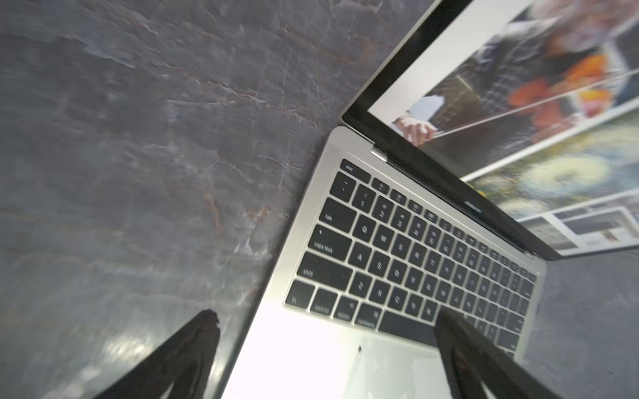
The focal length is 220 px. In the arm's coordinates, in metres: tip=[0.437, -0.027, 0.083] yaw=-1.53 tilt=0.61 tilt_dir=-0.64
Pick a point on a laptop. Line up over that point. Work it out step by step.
Laptop: at (476, 176)
Going straight down, the gripper lands at: (287, 278)
Offset right in the picture ≈ 0.142 m
Offset up in the picture ≈ 0.063 m
Picture right, in the arm's axes = (cos(yaw), sin(yaw)) = (cos(-1.53), sin(-1.53)) = (0.041, -0.999)
Picture up, in the arm's axes = (-sin(yaw), cos(yaw)) = (0.999, 0.041)
Move = offset right · picture right + offset up · picture up = 0.142 · (0.041, -0.999) + 0.063 · (0.999, 0.041) = (0.069, -0.139) m
Target = tip + move = (0.437, -0.027) + (0.069, -0.139) = (0.506, -0.166) m
Length of the move = √(0.069² + (-0.139)²) = 0.155 m
Already lined up (within 0.02 m)? 0.155 ≥ 0.02, so no
